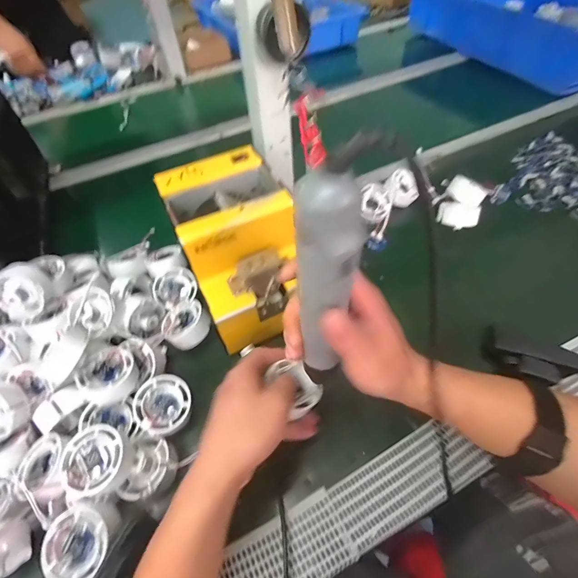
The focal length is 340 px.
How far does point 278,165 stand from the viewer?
0.474 m

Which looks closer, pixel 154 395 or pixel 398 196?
pixel 154 395

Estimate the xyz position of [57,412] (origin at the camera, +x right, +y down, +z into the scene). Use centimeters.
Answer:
(-22.5, 12.0, 33.5)

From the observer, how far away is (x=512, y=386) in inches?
10.62

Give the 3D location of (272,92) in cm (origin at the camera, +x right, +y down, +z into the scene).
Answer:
(-2.0, -23.2, 40.7)

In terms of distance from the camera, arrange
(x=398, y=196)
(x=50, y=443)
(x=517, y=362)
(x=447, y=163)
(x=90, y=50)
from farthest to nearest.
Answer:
(x=90, y=50)
(x=447, y=163)
(x=398, y=196)
(x=50, y=443)
(x=517, y=362)

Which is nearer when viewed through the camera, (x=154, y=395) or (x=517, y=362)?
(x=517, y=362)

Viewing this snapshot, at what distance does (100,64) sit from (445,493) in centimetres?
131.0

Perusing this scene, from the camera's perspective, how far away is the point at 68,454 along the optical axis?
0.994 ft

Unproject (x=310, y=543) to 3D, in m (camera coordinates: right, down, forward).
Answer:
(0.018, 0.215, 0.292)

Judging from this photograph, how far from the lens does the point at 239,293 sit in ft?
1.202

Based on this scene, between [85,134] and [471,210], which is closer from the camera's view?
[471,210]

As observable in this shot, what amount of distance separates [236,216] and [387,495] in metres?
0.298

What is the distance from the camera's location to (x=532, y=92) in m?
0.794

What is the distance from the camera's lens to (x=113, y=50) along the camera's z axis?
105.4 centimetres

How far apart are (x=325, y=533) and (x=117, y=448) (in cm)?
19.6

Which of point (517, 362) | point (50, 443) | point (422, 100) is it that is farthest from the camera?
point (422, 100)

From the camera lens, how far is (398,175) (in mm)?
557

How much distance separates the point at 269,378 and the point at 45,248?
460 millimetres

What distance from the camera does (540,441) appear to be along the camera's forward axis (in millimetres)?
249

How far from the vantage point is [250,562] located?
27.7 centimetres

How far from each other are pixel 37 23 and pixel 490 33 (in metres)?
1.348

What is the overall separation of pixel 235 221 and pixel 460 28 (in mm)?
997
